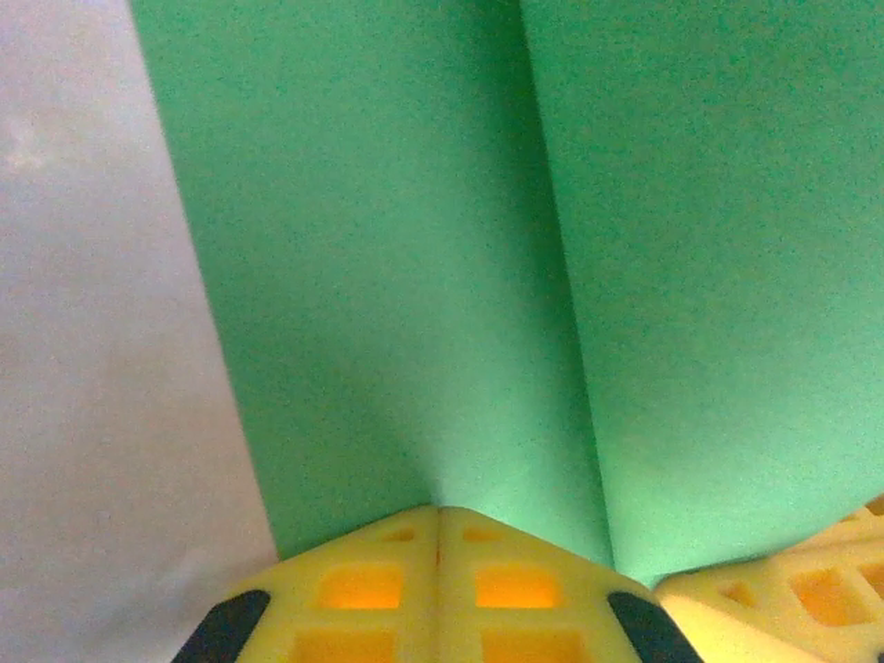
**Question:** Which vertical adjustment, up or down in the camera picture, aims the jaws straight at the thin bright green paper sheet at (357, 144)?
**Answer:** up

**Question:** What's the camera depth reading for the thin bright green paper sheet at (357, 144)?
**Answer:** about 2.4 inches

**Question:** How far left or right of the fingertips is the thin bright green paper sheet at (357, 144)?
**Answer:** left 0.4 inches

